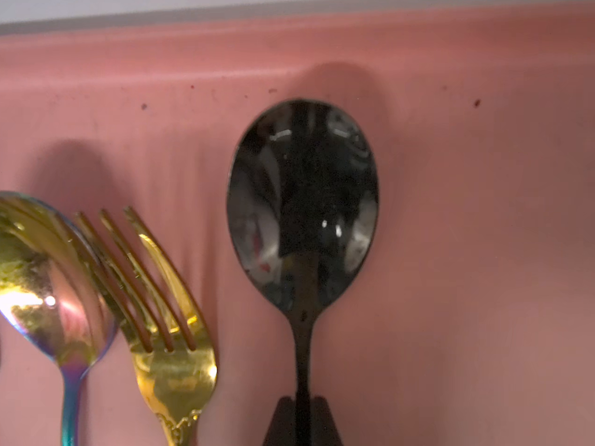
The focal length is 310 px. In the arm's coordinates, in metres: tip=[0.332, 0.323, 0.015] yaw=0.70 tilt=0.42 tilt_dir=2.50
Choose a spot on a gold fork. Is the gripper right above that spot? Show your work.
Gold fork: at (171, 371)
Where the gripper would land: (303, 415)
Offset right in the picture ≈ -0.041 m
Offset up in the picture ≈ 0.012 m
Picture right, in the arm's axes = (cos(yaw), sin(yaw)) = (cos(0.70), sin(0.70)) = (0.765, 0.644)
Picture up, in the arm's axes = (-sin(yaw), cos(yaw)) = (-0.644, 0.765)
Move = offset right * picture right + offset up * picture up = -0.041 * (0.765, 0.644) + 0.012 * (-0.644, 0.765) = (-0.039, -0.017) m
Target = tip + move = (0.332, 0.323) + (-0.039, -0.017) = (0.293, 0.306) m
Distance to move = sqrt((-0.039)^2 + (-0.017)^2) = 0.043 m
Lined up (within 0.02 m)? 0.043 >= 0.02, so no
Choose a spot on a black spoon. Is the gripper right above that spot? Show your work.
Black spoon: at (302, 201)
Where the gripper would land: (303, 415)
Offset right in the picture ≈ 0.001 m
Offset up in the picture ≈ 0.060 m
Picture right, in the arm's axes = (cos(yaw), sin(yaw)) = (cos(0.70), sin(0.70)) = (0.765, 0.644)
Picture up, in the arm's axes = (-sin(yaw), cos(yaw)) = (-0.644, 0.765)
Move = offset right * picture right + offset up * picture up = 0.001 * (0.765, 0.644) + 0.060 * (-0.644, 0.765) = (-0.038, 0.047) m
Target = tip + move = (0.332, 0.323) + (-0.038, 0.047) = (0.294, 0.370) m
Distance to move = sqrt((-0.038)^2 + 0.047^2) = 0.060 m
Lined up (within 0.02 m)? 0.060 >= 0.02, so no
